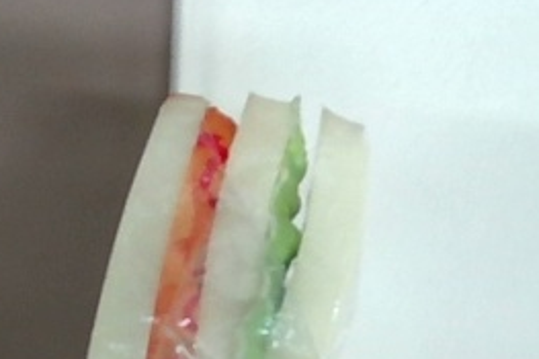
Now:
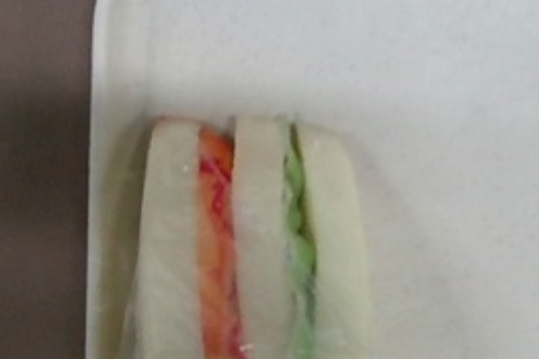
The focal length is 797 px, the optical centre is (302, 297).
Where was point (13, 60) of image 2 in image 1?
out of view
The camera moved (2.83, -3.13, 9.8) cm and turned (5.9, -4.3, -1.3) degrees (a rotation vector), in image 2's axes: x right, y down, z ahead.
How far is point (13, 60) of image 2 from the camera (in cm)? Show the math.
In image 1: out of view, so can't triangulate
Estimated depth ~ 19.7 cm
